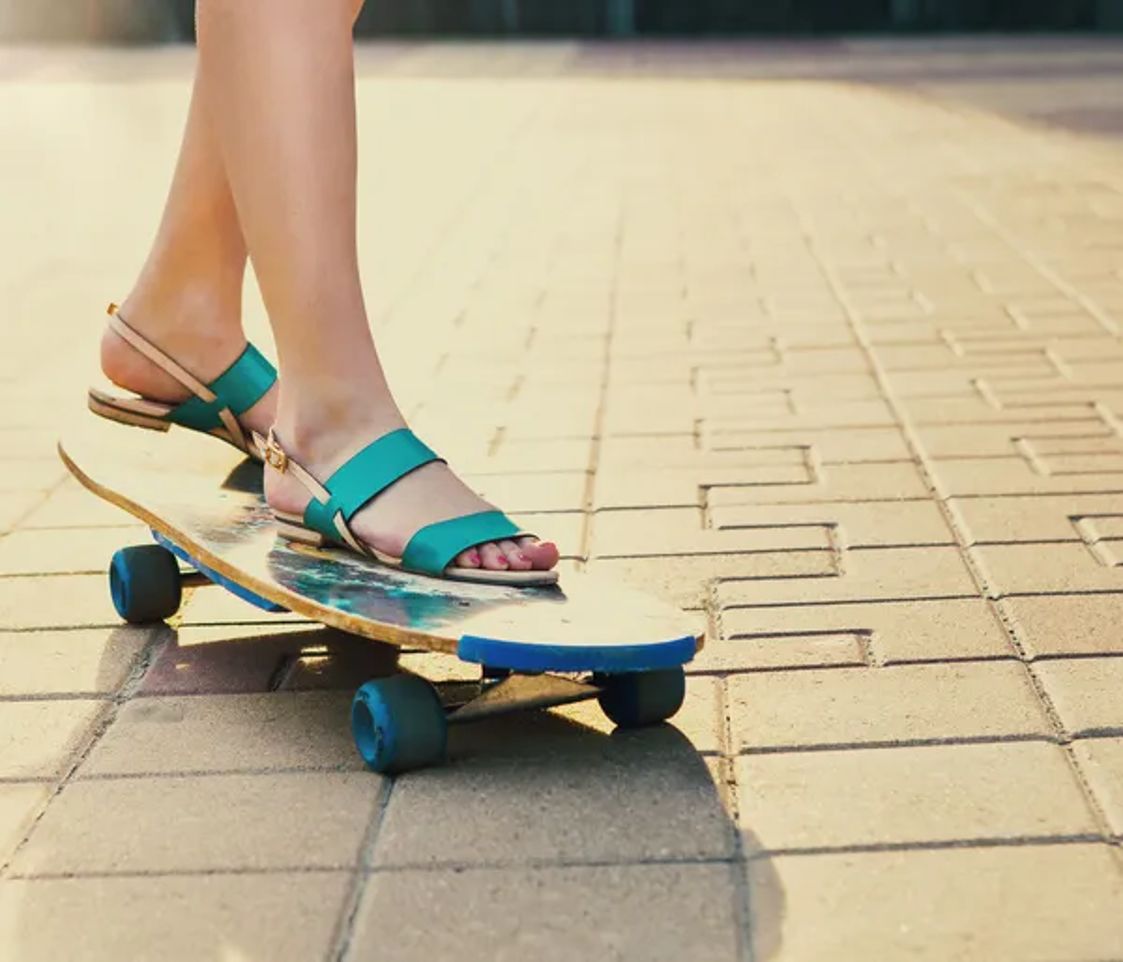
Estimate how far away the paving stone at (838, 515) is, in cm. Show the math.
Opposite edges: (716, 528), (945, 521)
True span ≈ 37.0 cm
Apparent span = √((945 − 716)² + (528 − 521)²) = 229 px
Focal length ≈ 1890 px
Depth = focal length × true span ÷ apparent span = 1890 × 37.0 ÷ 229 = 305.4 cm
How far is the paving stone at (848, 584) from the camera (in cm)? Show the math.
Opposite edges: (716, 583), (968, 569)
True span ≈ 36.6 cm
Apparent span = √((968 − 716)² + (583 − 569)²) = 252 px
Depth = focal length × true span ÷ apparent span = 1890 × 36.6 ÷ 252 = 274.5 cm
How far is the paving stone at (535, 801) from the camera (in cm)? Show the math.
Opposite edges: (383, 824), (728, 821)
True span ≈ 36.4 cm
Apparent span = √((728 − 383)² + (824 − 821)²) = 345 px
Depth = focal length × true span ÷ apparent span = 1890 × 36.4 ÷ 345 = 199.4 cm
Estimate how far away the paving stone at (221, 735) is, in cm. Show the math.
Opposite edges: (80, 771), (361, 760)
True span ≈ 33.3 cm
Apparent span = √((361 − 80)² + (771 − 760)²) = 281 px
Depth = focal length × true span ÷ apparent span = 1890 × 33.3 ÷ 281 = 224.0 cm
